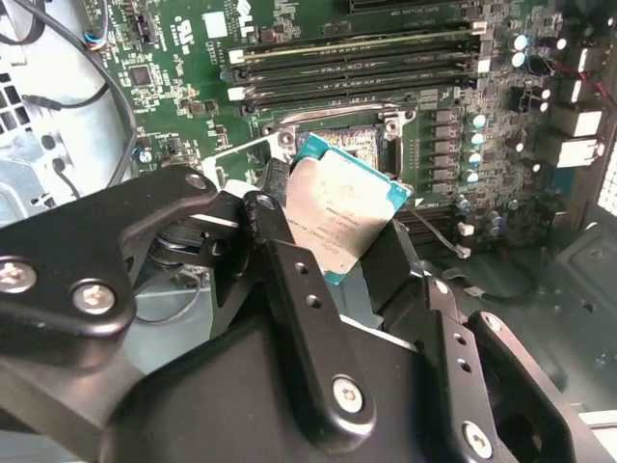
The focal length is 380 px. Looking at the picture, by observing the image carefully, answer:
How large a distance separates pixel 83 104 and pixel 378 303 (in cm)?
23.6

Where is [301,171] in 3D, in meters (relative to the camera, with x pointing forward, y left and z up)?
(0.136, 0.002, 0.021)

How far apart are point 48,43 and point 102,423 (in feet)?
0.901

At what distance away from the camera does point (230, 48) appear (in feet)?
0.766

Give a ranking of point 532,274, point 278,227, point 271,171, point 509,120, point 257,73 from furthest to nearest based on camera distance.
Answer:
point 532,274, point 509,120, point 257,73, point 271,171, point 278,227

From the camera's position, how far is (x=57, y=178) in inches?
7.84

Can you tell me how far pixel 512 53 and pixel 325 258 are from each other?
18.9 centimetres

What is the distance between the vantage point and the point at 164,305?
0.303 m

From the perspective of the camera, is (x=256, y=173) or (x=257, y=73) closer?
(x=257, y=73)

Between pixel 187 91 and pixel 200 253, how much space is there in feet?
0.581

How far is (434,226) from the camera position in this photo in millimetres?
299

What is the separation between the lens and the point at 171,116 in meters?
0.253

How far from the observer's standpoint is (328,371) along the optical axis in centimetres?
6.4

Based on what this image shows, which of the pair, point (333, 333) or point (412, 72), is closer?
point (333, 333)

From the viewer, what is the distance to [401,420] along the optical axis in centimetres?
7.2

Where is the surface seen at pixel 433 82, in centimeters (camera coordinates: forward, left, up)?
(24.4, -8.1, 9.4)

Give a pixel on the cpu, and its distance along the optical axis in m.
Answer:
(345, 207), 0.144 m

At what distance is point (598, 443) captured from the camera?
0.276 feet
